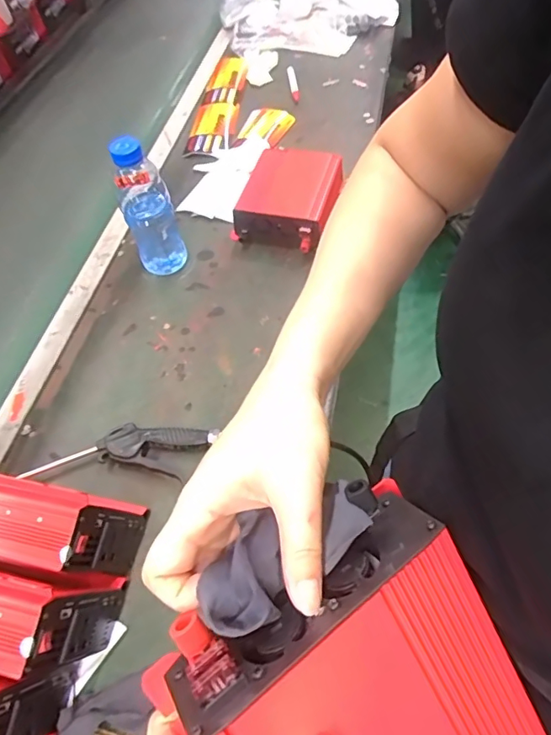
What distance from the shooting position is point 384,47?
1126 millimetres

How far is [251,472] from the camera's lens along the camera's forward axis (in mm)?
245

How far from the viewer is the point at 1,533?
457 mm

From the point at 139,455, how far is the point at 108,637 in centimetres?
18.9

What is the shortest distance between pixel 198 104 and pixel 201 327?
57.8 cm

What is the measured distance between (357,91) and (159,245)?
590 mm

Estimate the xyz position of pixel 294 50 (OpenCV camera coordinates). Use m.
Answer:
(0.045, -0.719, 1.134)

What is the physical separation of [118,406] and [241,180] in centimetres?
50.6

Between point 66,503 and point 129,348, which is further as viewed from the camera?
point 129,348

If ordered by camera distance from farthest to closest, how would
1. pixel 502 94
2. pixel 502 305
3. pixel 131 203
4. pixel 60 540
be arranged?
pixel 131 203
pixel 60 540
pixel 502 94
pixel 502 305

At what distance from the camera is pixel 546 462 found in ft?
0.553

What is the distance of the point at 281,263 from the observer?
0.799 m

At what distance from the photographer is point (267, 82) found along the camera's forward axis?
108.2 centimetres

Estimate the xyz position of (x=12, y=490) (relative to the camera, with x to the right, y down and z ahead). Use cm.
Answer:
(-23.5, 10.9, 46.9)

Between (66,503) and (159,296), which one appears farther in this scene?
(159,296)

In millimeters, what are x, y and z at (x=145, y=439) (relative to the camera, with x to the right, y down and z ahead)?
(-156, 87, 623)

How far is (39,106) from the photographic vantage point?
3.643 feet

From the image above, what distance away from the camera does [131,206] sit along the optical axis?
713mm

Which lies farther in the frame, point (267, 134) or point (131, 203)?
point (267, 134)

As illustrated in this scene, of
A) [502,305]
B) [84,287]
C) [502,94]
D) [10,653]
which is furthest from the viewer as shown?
[84,287]

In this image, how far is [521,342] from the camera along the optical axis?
18.6cm

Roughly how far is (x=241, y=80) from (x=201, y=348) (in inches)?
27.45

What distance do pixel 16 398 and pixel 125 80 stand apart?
0.917 meters
